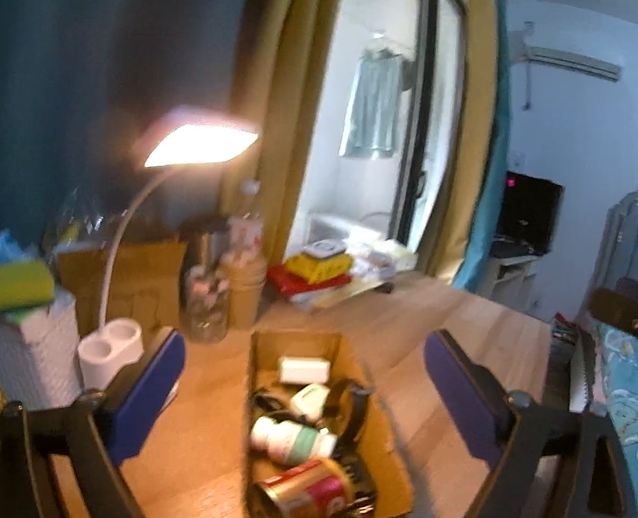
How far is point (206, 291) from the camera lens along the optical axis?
40.7 cm

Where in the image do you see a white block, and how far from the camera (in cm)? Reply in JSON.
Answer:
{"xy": [304, 369], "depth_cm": 36.0}

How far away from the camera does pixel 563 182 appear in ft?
5.379

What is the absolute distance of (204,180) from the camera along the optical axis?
48.3 cm

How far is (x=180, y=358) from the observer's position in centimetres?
9.9

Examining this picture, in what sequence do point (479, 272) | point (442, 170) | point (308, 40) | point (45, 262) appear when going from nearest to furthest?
point (45, 262) → point (308, 40) → point (479, 272) → point (442, 170)

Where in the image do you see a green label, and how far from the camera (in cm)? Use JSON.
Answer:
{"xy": [294, 436], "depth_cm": 25.6}

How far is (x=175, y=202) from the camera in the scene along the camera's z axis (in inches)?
17.62

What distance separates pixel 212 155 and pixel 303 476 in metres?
0.269

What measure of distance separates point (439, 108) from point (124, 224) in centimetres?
167.1

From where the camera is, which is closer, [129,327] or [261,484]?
[261,484]

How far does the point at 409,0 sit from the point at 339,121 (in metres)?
0.755

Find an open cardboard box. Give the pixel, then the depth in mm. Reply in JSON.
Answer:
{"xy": [389, 459], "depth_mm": 227}

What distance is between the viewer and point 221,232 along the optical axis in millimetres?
483

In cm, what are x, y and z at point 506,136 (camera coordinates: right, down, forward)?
(80.7, -50.8, 109.9)

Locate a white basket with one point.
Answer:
[30, 356]

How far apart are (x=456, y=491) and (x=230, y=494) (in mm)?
227

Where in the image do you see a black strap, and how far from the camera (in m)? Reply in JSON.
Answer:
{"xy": [350, 408], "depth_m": 0.290}

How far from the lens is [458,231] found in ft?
4.102

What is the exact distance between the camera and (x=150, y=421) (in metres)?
0.076

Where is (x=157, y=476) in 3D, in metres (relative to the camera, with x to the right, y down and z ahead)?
(-0.146, 0.206, 0.212)

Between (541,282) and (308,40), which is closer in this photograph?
(308,40)
